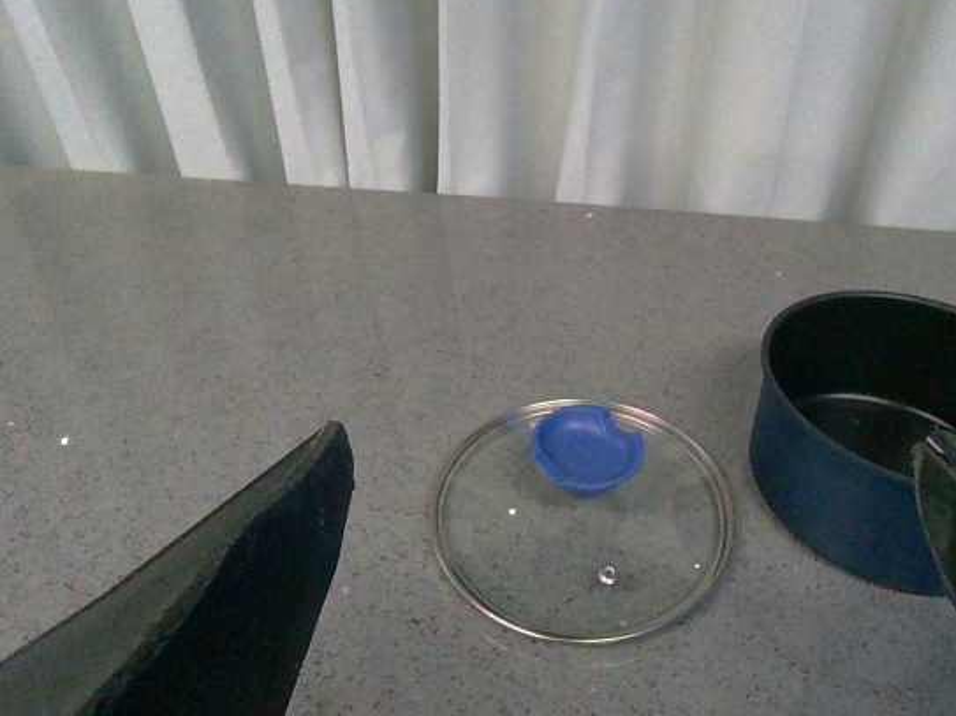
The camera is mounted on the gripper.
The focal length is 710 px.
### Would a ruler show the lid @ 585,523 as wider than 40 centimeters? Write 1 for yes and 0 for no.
0

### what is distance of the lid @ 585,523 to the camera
approximately 39.2 centimeters

